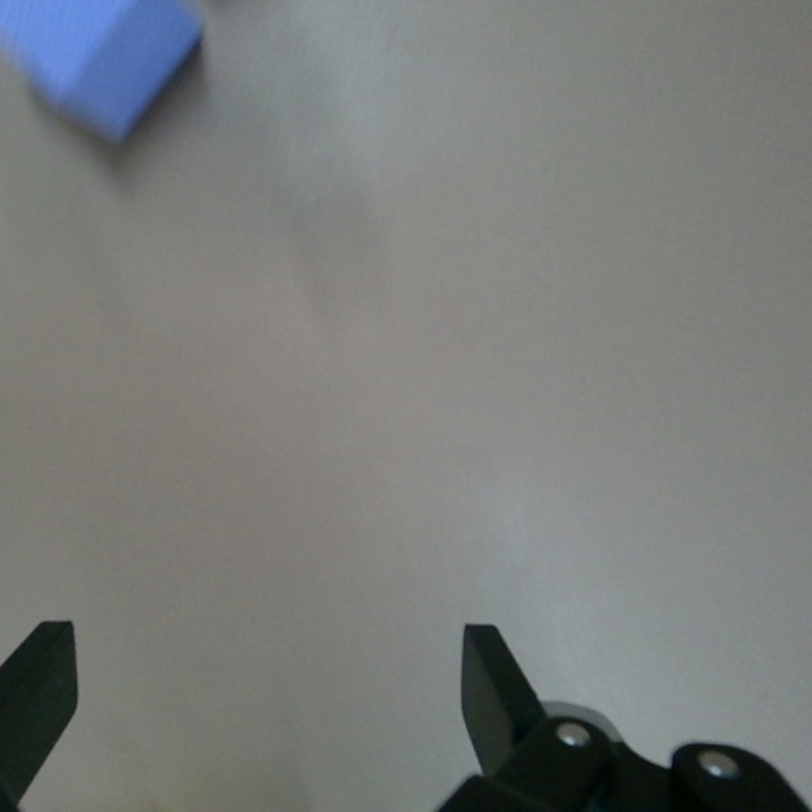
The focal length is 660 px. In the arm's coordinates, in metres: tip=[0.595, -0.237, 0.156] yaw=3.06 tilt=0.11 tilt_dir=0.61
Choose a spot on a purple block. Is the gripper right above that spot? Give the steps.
Purple block: at (98, 58)
Going straight down, the gripper lands at: (316, 487)
Offset right in the picture ≈ -0.073 m
Offset up in the picture ≈ 0.182 m
Picture right, in the arm's axes = (cos(yaw), sin(yaw)) = (cos(3.06), sin(3.06)) = (-0.997, 0.082)
Picture up, in the arm's axes = (-sin(yaw), cos(yaw)) = (-0.082, -0.997)
Move = offset right × picture right + offset up × picture up = -0.073 × (-0.997, 0.082) + 0.182 × (-0.082, -0.997) = (0.058, -0.187) m
Goal = tip + move = (0.595, -0.237) + (0.058, -0.187) = (0.653, -0.424) m
Distance to move = √(0.058² + (-0.187)²) = 0.196 m
Lined up (within 0.02 m)? 0.196 ≥ 0.02, so no
